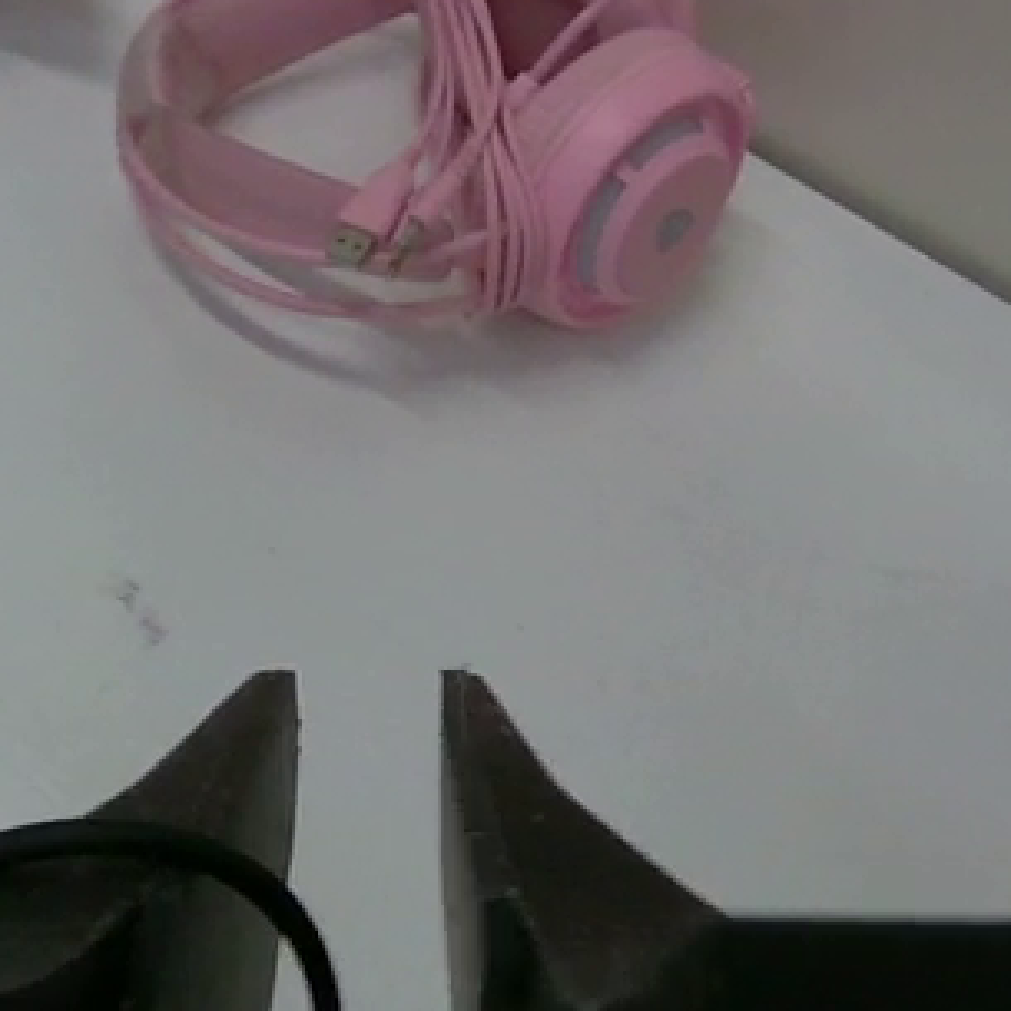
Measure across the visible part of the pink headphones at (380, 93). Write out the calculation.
Real span ≈ 21.4 cm
Edge pixels: (124, 83), (750, 109)
Span in pixels = sqrt((750 - 124)^2 + (109 - 83)^2) = 627 px
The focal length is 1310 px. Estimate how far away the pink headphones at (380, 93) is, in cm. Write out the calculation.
Distance = focal length * real span / span in pixels = 1310 * 21.4 / 627 = 44.7 cm
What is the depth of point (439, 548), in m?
0.442
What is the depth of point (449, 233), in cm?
40.9
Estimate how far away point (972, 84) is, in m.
0.468
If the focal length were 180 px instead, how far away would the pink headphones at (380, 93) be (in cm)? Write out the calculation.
Distance = focal length * real span / span in pixels = 180 * 21.4 / 627 = 6.1 cm
